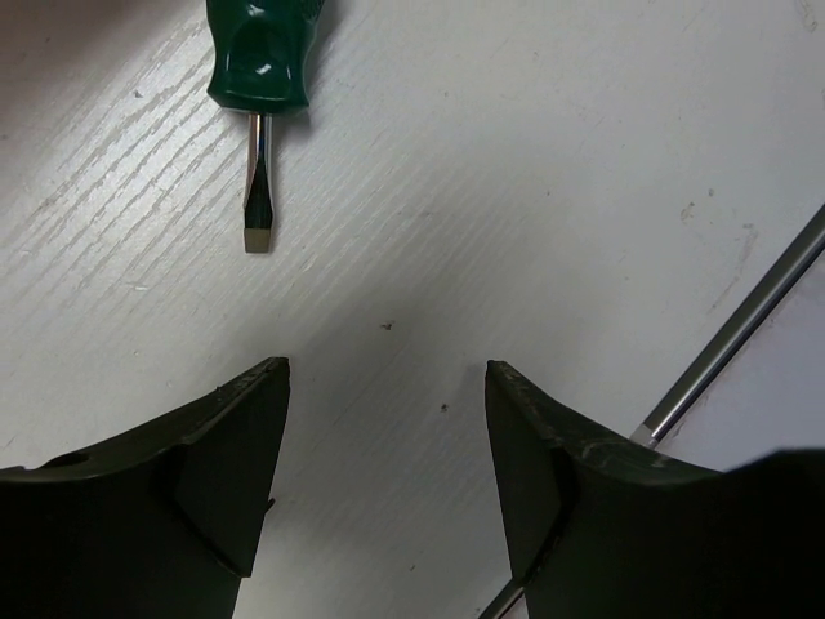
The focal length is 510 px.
Assuming grippers parked at each side edge of the image and the closer one picks things up, will the left gripper pick up the thin metal shaft at (259, 213)?
a) no b) yes
b)
From the middle of the image, which direction, left or right, should a sideways sweep go so that it meets the stubby green-handled screwdriver at (264, 38) on its way to the border?
a) right b) left
b)
